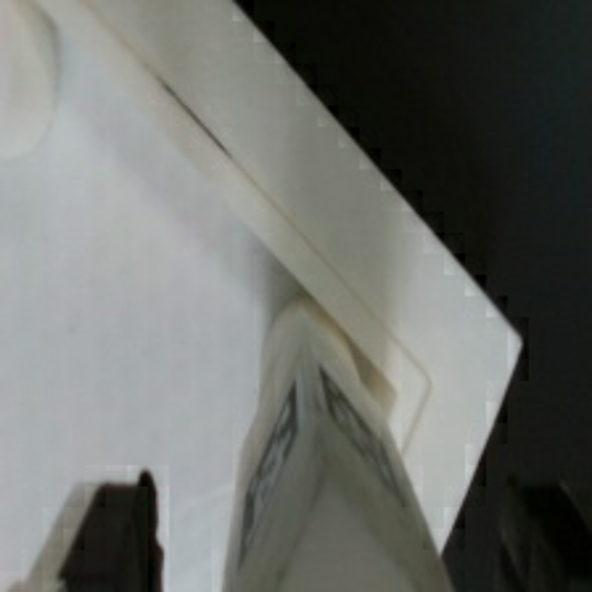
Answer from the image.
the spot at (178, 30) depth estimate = 112 millimeters
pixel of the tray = (159, 292)
